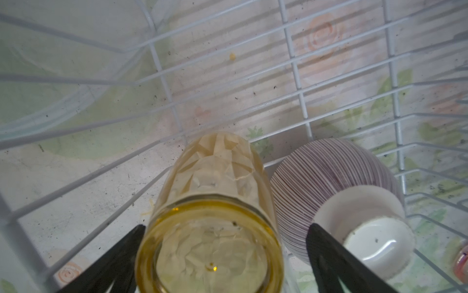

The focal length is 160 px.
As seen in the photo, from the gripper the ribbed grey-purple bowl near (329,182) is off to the right.
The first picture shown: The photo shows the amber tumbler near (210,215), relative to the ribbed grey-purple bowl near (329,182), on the left.
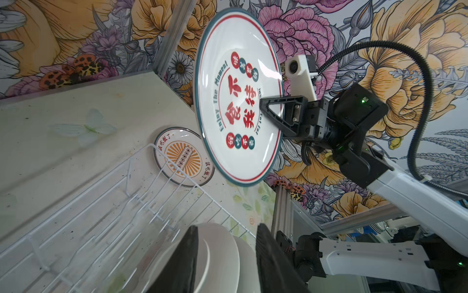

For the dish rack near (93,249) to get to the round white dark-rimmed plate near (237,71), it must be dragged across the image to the right.
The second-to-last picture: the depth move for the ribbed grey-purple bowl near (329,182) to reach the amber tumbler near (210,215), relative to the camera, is closer
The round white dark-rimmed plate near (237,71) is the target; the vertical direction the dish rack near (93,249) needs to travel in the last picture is up.
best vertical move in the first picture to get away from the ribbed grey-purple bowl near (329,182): down
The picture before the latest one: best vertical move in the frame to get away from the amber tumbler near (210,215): down
